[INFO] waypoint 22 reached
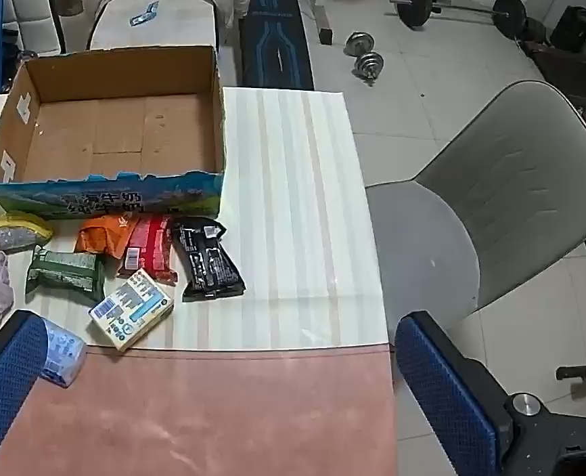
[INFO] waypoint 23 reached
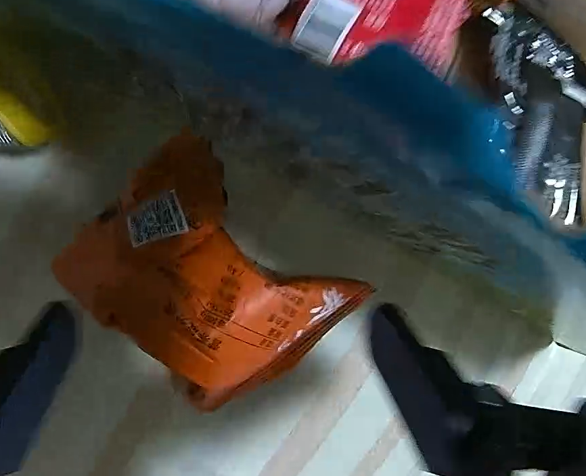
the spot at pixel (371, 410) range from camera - 12.0 centimeters
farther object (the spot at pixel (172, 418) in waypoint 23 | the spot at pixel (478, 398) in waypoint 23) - The spot at pixel (172, 418) in waypoint 23
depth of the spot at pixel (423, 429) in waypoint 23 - 8.7 centimeters
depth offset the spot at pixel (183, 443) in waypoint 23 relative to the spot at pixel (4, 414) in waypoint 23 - 4.9 centimeters
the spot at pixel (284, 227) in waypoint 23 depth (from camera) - 11.9 centimeters
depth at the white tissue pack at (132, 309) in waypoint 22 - 46.3 centimeters
